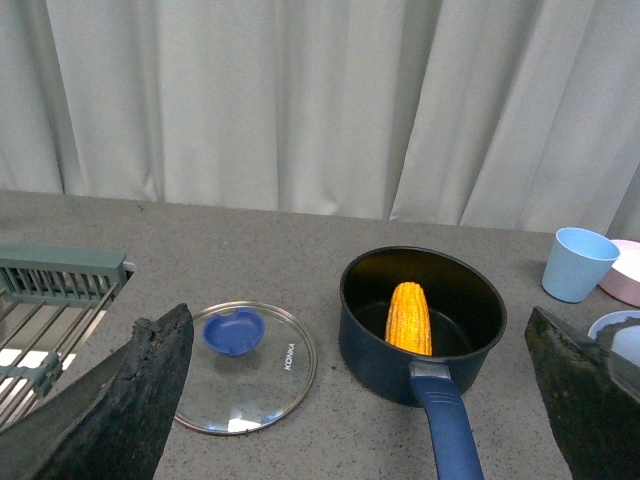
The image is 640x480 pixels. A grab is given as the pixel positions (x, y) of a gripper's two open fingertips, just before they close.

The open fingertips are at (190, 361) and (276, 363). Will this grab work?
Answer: Yes

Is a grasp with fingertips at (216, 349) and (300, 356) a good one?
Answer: No

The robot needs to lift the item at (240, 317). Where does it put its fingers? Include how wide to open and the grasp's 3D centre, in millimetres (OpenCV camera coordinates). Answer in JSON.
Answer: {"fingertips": [[195, 354], [275, 344]], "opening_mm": 82, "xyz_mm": [-86, 107, 411]}

